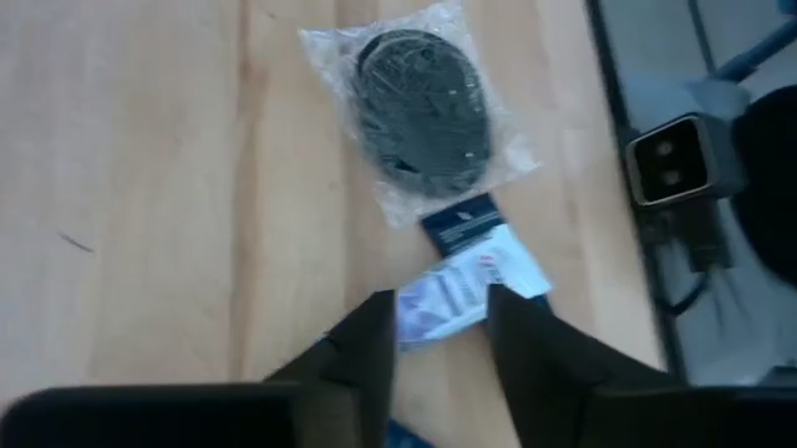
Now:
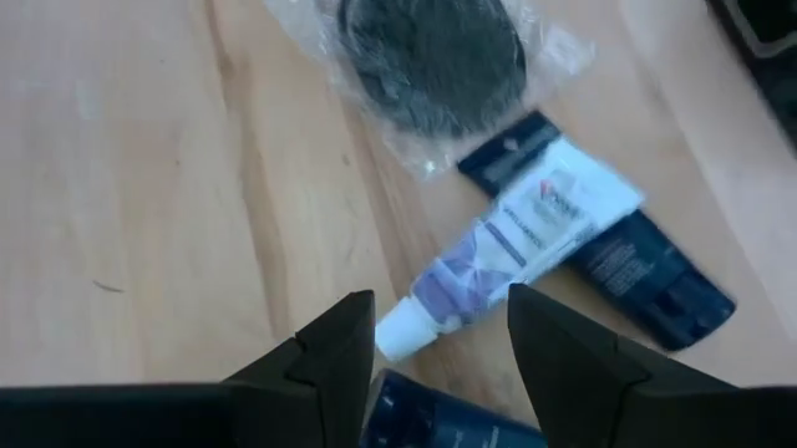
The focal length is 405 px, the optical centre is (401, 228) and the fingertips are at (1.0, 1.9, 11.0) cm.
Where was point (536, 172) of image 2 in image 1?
[481, 245]
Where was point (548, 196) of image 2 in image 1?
[487, 266]
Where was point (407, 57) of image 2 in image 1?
[405, 121]
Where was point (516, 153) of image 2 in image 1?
[465, 224]
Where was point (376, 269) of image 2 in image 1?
[335, 291]
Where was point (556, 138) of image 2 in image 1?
[498, 221]
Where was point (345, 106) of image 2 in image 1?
[343, 142]
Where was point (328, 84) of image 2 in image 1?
[333, 118]
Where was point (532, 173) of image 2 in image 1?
[478, 245]
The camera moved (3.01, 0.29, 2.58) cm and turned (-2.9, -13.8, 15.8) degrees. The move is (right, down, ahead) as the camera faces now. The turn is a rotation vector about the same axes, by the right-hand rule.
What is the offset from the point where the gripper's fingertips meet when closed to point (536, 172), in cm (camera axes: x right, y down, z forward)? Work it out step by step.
Same point in image 1: (481, 245)
Lens distortion: small
With the camera's turn undone = (481, 245) rotated by (2.9, 13.8, -15.8) degrees = (587, 187)
Parallax in x = 587 - 536 = 51 px
Pixels from centre = 587 - 401 = 186 px
Depth = (focal length * move right - pixels from centre * move ahead) / parallax = (405 * 3.01 - 186 * 2.58) / 51 = (1219.05 - 479.88) / 51 = 739.17 / 51 = 14.5 cm
Right of the camera = (x - centre x) * depth / focal length = (536 - 401) * 14.5 / 405 = 4.8 cm
Down from the camera = (y - centre y) * depth / focal length = (172 - 228) * 14.5 / 405 = -2.0 cm
From the fingertips = (right, down, depth) - fingertips = (4.8, -2.0, 14.5) - (1.0, 1.9, 11.0) = (3.8, -3.9, 3.5) cm
Is that point where the fingertips would close? no
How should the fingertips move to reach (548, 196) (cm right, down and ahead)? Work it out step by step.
Same point in image 1: (487, 266)
Lens distortion: small
With the camera's turn undone = (487, 266) rotated by (2.9, 13.8, -15.8) degrees = (600, 207)
Parallax in x = 600 - 548 = 52 px
Pixels from centre = 600 - 401 = 199 px
Depth = (focal length * move right - pixels from centre * move ahead) / parallax = (405 * 3.01 - 199 * 2.58) / 52 = (1219.05 - 513.42) / 52 = 705.63 / 52 = 13.6 cm
Right of the camera = (x - centre x) * depth / focal length = (548 - 401) * 13.6 / 405 = 4.9 cm
Down from the camera = (y - centre y) * depth / focal length = (196 - 228) * 13.6 / 405 = -1.1 cm
From the fingertips = (right, down, depth) - fingertips = (4.9, -1.1, 13.6) - (1.0, 1.9, 11.0) = (3.9, -3.0, 2.6) cm
Is that point where the fingertips would close? no
